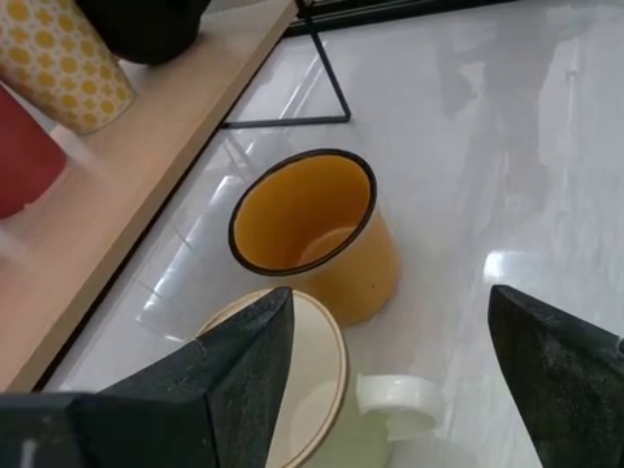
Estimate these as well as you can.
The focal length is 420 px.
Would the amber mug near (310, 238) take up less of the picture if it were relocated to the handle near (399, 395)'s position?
No.
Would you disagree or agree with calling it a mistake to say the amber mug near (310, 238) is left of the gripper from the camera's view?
Disagree.
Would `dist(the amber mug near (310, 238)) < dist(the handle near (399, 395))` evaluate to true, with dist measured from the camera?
No.
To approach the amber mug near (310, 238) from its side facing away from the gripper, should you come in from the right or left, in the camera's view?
Left.
